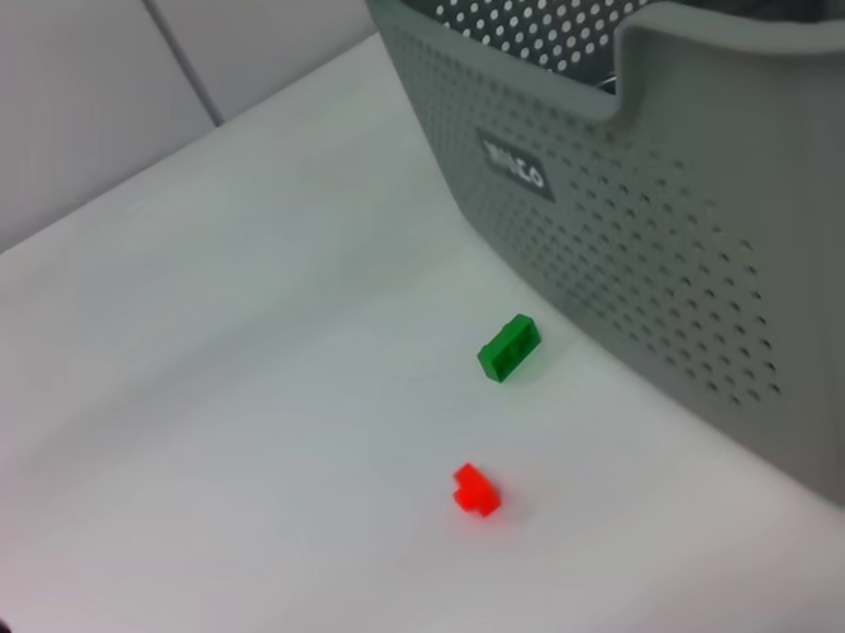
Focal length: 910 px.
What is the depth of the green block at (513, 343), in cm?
43.5
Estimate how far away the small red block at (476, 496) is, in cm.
35.4
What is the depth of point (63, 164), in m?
0.78
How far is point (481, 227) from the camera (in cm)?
48.5
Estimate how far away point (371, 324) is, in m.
0.50
